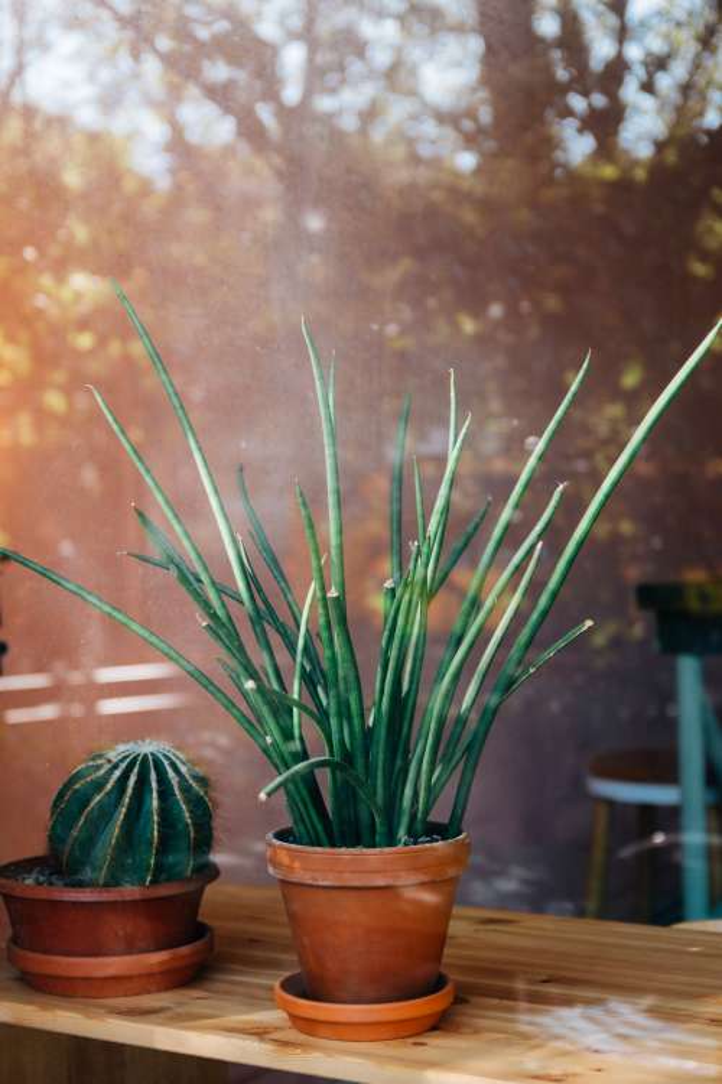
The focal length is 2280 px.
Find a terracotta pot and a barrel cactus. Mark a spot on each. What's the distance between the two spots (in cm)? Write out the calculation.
Terracotta pot: pixel (113, 969), depth: about 165.1 cm
Barrel cactus: pixel (132, 817), depth: about 166.4 cm
Gap across the image: about 10.9 cm
Depth gap = 166.4 - 165.1 = 1.3 cm
Straight-line distance = sqrt(gap across the image^2 + depth gap^2) = sqrt(10.9^2 + 1.3^2) = 11.0 cm
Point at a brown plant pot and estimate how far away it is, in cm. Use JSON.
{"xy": [368, 915], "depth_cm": 153.7}
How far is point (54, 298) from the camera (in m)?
2.23
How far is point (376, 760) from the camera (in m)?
1.58
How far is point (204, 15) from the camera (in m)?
2.42
